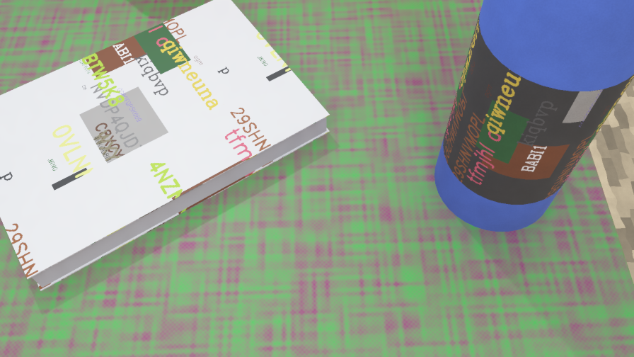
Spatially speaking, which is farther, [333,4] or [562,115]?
[333,4]

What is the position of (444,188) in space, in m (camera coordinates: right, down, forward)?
(0.092, 0.007, 0.431)

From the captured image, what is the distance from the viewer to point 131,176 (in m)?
0.43

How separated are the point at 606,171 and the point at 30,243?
1403 millimetres

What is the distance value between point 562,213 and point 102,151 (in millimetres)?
341

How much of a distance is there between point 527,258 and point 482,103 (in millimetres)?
137

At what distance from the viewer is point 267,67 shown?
1.582ft

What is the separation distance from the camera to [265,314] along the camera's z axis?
39.6 centimetres

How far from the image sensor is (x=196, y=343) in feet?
1.27

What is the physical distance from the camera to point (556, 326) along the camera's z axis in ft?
1.28

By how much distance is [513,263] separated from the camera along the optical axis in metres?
0.41

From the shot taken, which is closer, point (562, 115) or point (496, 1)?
point (496, 1)

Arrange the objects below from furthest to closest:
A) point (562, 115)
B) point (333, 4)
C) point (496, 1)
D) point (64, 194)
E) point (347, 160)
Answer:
point (333, 4) → point (347, 160) → point (64, 194) → point (562, 115) → point (496, 1)

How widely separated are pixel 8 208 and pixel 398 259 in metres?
0.28

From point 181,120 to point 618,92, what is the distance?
0.30 m

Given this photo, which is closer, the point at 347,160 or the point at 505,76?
the point at 505,76

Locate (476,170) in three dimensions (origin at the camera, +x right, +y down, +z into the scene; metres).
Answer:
(0.102, -0.005, 0.379)

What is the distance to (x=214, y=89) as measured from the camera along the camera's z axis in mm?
471

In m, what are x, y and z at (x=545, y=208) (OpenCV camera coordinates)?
(0.162, 0.021, 0.420)

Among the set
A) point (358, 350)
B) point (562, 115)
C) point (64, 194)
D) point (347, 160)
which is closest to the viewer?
point (562, 115)

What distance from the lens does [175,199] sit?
1.387 feet

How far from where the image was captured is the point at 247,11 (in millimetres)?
549

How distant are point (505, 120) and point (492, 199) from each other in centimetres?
7.9
